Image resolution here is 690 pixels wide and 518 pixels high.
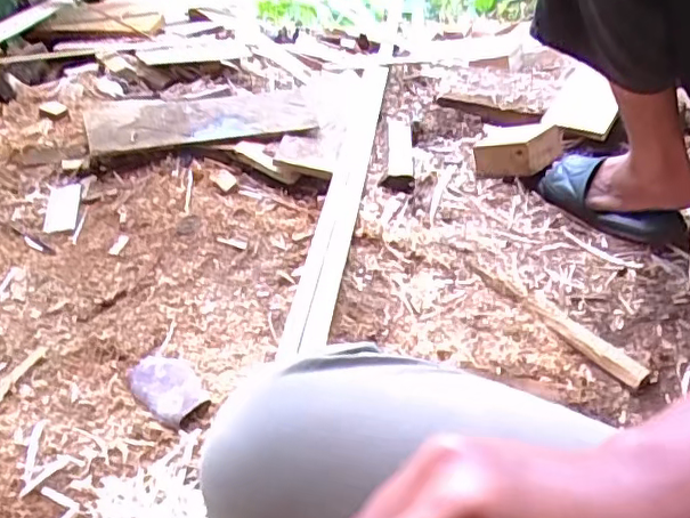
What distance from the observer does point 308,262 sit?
91.6cm

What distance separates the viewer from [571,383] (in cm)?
79.2

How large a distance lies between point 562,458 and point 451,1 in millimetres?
1702

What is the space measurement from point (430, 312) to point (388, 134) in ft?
1.404

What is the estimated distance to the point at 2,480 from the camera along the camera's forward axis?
0.703 m

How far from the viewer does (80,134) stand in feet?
3.500

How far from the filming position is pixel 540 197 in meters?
1.038

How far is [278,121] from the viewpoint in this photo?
3.592 feet

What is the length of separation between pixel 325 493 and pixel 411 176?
774mm

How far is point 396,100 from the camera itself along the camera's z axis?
130.1 cm

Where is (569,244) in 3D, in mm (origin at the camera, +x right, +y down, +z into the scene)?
(338, -21, 976)

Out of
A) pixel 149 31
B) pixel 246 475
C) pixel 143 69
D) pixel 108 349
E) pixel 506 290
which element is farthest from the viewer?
pixel 149 31

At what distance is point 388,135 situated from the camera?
1184 mm

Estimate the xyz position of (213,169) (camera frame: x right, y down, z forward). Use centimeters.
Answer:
(-20.7, -14.2, 103.6)

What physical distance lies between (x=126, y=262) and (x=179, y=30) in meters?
0.690

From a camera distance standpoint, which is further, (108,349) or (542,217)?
(542,217)

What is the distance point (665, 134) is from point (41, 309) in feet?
2.773

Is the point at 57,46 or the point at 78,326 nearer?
the point at 78,326

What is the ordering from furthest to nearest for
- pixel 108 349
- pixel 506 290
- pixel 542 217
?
pixel 542 217 → pixel 506 290 → pixel 108 349

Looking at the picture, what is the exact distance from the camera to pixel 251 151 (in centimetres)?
105.1

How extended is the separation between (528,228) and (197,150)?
0.540 m

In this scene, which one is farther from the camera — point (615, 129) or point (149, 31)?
point (149, 31)

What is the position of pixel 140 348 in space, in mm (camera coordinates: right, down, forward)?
(-253, 111, 814)
